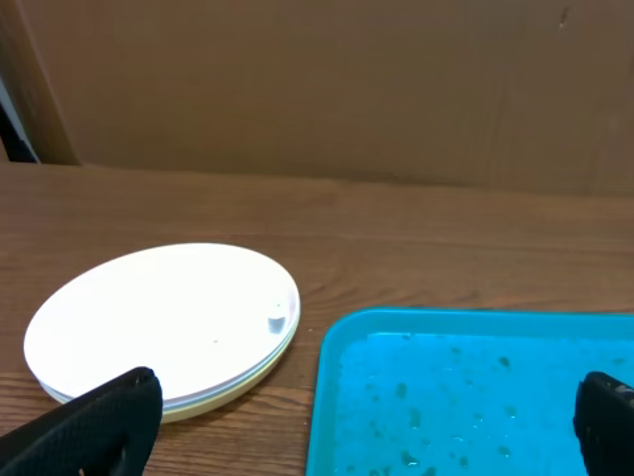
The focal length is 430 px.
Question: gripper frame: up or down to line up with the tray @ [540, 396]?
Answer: The gripper should go down.

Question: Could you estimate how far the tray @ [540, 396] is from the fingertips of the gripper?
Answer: The tray @ [540, 396] is 24.7 cm away.

